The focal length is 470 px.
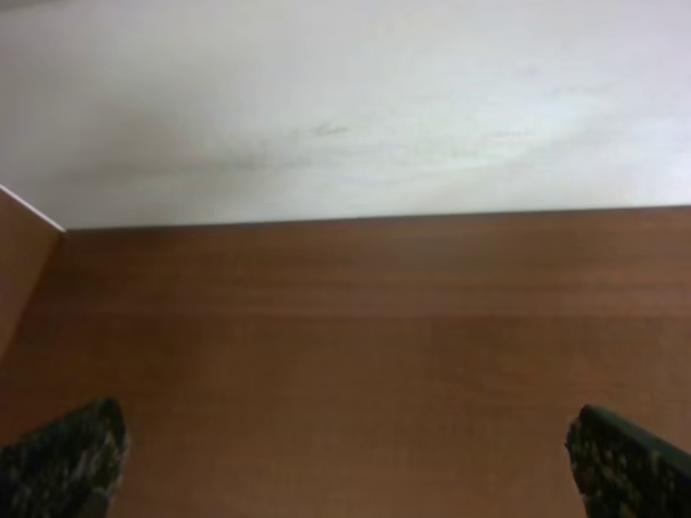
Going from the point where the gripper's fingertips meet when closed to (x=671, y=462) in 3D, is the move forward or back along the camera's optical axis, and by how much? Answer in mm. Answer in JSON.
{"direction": "back", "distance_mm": 26}

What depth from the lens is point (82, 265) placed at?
76.1 centimetres

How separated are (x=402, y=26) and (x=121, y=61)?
28.5 cm

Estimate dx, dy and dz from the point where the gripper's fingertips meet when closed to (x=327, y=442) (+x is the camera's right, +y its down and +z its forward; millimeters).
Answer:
(-22, 176, 439)

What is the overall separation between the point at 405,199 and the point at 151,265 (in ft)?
1.313

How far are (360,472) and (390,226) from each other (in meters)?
0.320

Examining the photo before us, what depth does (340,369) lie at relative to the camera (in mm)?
573

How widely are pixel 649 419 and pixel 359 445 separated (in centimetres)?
30.7

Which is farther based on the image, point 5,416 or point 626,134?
point 5,416

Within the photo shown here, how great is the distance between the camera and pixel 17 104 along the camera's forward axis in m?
0.548

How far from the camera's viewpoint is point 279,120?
0.526 m

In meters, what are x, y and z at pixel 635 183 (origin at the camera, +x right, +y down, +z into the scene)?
(0.351, -0.091, 0.551)

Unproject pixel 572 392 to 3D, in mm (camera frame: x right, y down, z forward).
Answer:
(247, 145, 499)

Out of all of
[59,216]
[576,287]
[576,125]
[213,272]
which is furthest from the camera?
[59,216]

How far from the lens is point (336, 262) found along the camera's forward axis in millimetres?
651

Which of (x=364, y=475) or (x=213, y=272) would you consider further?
(x=213, y=272)

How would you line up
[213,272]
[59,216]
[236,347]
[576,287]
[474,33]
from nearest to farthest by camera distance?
[474,33]
[576,287]
[236,347]
[213,272]
[59,216]

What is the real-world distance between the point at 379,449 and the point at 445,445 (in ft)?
0.239

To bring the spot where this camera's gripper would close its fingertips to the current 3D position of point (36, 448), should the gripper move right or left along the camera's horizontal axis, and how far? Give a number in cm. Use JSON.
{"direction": "left", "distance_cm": 4.8}

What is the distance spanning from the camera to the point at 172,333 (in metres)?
0.656

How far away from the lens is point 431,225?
0.645m

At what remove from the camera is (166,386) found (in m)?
0.617

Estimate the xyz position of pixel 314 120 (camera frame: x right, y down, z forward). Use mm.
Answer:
(-34, -154, 520)

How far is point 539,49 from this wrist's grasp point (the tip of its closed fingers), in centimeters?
42.2

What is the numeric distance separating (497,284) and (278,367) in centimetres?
29.5

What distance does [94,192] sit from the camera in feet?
2.295

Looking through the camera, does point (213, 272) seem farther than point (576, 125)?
Yes
